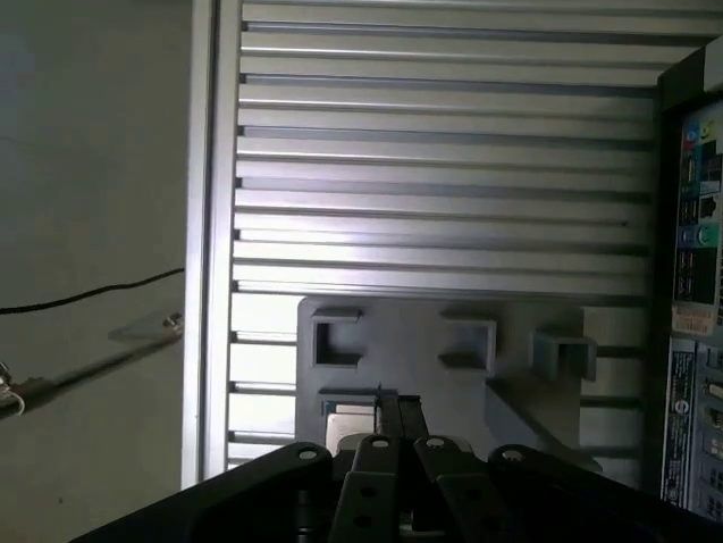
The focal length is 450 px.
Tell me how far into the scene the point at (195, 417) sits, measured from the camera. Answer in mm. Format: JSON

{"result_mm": 349}

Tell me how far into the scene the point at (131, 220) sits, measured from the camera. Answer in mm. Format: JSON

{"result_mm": 1176}

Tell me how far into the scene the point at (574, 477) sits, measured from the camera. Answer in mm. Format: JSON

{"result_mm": 99}

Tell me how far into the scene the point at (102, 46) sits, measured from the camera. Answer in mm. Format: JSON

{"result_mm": 1170}

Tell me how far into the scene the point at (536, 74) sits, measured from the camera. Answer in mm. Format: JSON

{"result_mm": 337}

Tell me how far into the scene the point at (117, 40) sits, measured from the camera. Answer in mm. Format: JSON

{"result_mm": 1168}

